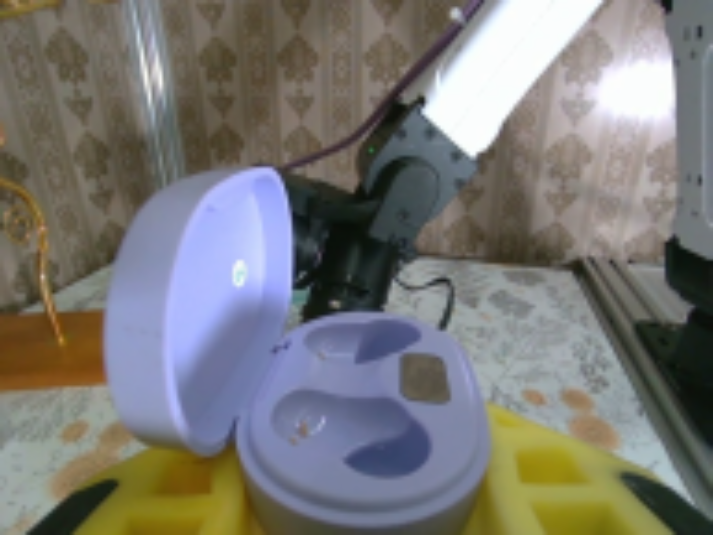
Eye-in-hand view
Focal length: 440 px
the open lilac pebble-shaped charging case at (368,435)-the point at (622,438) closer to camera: open lilac pebble-shaped charging case at (368,435)
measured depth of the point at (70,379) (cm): 41
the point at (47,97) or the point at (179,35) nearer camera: point at (47,97)
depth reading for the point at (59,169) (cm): 60
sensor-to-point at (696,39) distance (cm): 29
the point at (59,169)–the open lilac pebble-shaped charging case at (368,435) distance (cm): 70
